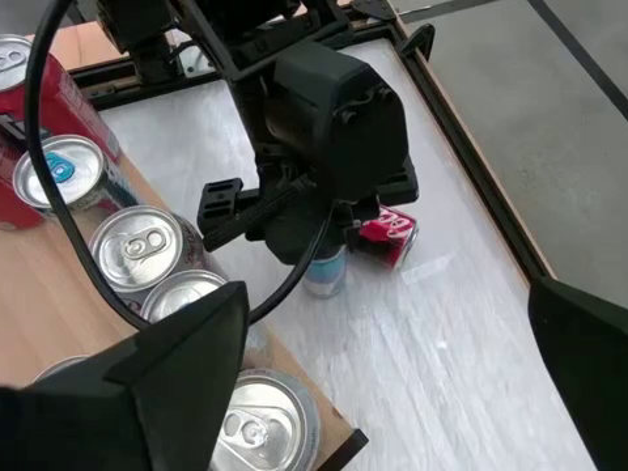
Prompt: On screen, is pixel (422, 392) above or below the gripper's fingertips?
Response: In the photo, pixel (422, 392) is below the gripper's fingertips.

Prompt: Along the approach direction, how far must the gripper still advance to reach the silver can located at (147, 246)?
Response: Looks like 0.131 meters.

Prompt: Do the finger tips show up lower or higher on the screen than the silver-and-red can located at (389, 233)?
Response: In the camera image, the finger tips appear lower than the silver-and-red can located at (389, 233).

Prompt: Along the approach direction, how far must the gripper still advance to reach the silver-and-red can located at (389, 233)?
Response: Looks like 0.351 meters.

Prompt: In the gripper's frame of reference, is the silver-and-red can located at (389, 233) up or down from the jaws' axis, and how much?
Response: You'd move 0.110 meters down.

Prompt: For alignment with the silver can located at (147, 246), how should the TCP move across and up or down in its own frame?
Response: Shift 0.128 meters to the left and 0.037 meters down.

